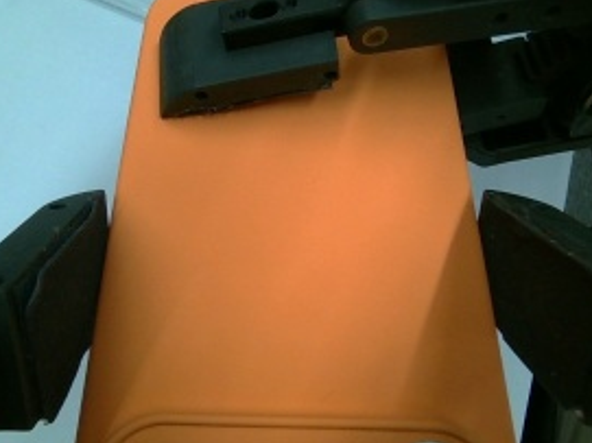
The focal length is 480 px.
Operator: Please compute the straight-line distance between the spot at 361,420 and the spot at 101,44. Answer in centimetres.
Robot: 26.6 cm
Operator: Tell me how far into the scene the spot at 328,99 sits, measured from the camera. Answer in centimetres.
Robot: 10.0 cm
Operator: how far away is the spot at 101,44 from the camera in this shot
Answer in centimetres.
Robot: 26.9 cm
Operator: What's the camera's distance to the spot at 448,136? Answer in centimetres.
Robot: 9.9 cm
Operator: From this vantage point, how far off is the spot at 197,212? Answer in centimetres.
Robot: 8.8 cm
